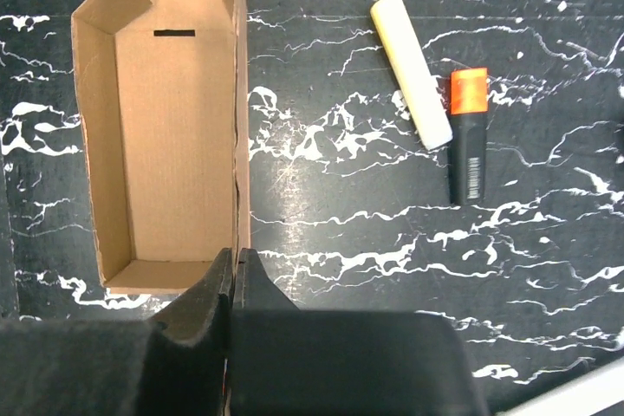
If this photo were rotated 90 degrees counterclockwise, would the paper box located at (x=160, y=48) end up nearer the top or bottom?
Bottom
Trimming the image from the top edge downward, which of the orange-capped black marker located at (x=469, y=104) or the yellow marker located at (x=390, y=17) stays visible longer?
The orange-capped black marker
